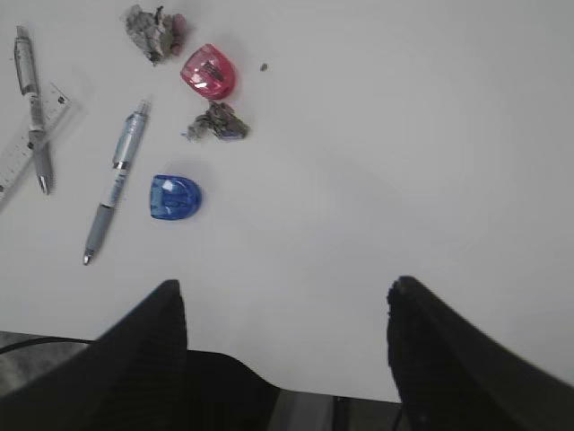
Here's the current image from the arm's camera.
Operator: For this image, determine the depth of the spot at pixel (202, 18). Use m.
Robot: Around 0.375 m.
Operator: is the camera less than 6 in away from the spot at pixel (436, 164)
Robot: No
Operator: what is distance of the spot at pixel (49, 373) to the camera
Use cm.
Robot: Somewhere near 7.6 cm.
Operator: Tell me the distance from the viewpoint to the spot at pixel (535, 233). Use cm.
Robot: I'd estimate 33.4 cm.
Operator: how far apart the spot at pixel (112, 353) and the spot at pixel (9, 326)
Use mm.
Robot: Roughly 398 mm in a straight line.
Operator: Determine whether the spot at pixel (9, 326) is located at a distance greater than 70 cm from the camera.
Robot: No
